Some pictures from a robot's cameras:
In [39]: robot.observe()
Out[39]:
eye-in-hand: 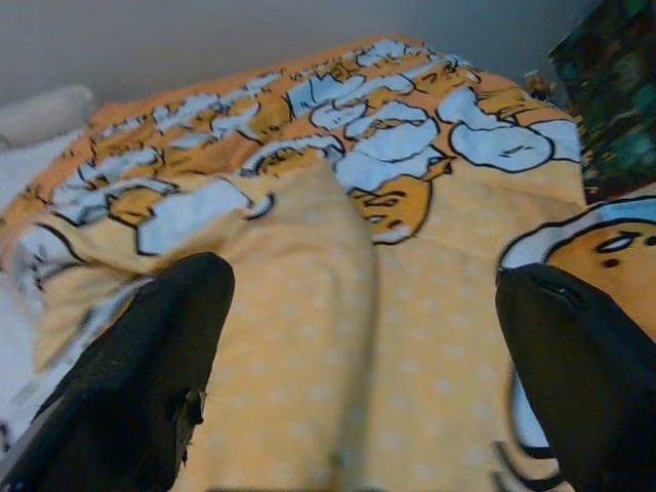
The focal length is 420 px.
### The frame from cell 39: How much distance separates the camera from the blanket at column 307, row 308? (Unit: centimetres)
roughly 31.2 centimeters

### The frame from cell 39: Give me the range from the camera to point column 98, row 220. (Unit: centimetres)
roughly 44.8 centimeters

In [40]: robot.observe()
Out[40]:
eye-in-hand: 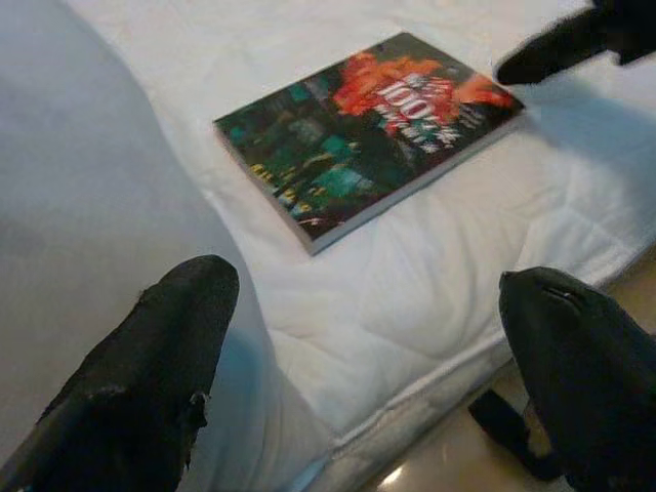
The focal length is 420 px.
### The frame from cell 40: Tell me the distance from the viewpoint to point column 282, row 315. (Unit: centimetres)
roughly 27.1 centimeters

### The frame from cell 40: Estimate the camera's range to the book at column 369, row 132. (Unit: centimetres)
roughly 33.0 centimeters

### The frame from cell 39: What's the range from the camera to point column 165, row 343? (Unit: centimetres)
roughly 6.7 centimeters

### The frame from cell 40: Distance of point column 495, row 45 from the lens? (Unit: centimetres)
roughly 39.6 centimeters

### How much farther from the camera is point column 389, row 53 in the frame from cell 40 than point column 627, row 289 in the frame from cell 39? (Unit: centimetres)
8.7 centimeters

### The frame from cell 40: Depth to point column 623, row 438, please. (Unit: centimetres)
roughly 6.2 centimeters

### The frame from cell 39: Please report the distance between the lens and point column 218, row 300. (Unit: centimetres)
roughly 9.5 centimeters

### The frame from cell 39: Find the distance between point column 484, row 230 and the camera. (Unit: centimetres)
roughly 39.3 centimeters

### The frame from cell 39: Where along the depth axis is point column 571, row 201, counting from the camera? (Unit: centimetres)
roughly 39.0 centimeters

